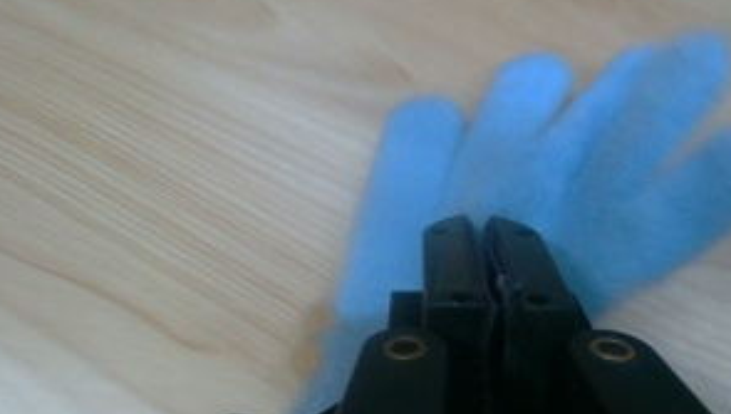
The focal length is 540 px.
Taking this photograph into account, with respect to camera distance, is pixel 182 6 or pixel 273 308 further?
pixel 182 6

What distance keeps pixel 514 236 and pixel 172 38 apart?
12.3 centimetres

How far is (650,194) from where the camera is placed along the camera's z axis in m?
0.12

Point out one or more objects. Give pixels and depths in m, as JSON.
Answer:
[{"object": "blue glove", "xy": [593, 152], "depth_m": 0.123}]

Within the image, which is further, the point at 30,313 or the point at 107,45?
the point at 107,45

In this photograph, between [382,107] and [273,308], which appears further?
[382,107]

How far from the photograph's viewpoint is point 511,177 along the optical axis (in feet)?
0.40

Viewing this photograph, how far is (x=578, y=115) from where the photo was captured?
0.426ft

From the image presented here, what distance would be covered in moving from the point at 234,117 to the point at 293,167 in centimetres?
2.4

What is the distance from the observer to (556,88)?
0.14 meters

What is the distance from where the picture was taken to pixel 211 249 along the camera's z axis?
13.9cm

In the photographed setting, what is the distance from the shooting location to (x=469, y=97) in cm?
14.9

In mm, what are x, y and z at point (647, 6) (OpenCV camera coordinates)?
(87, -62, 161)

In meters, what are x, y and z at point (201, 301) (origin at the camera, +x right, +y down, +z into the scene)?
(-0.039, 0.023, 0.133)

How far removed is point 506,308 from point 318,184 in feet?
0.25

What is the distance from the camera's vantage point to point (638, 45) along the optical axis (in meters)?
0.15

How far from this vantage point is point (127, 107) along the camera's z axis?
6.27 inches

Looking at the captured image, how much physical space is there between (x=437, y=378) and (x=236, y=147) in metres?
0.10
